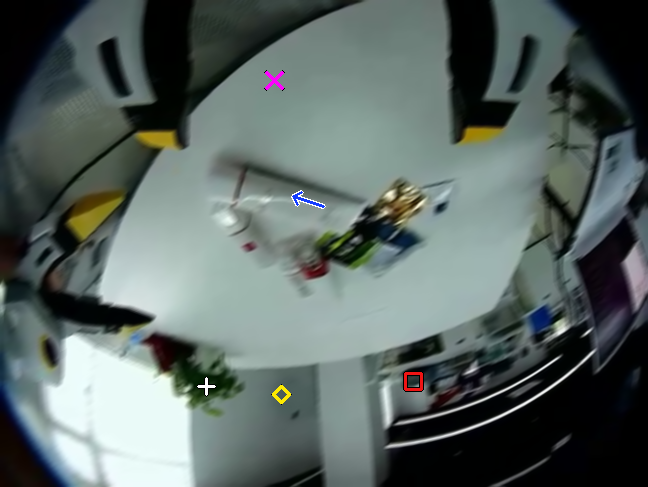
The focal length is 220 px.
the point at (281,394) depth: 2625 mm
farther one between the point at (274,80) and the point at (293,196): The point at (293,196)
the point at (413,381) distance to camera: 2700 mm
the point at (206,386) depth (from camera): 705 mm
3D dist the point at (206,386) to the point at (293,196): 971 mm
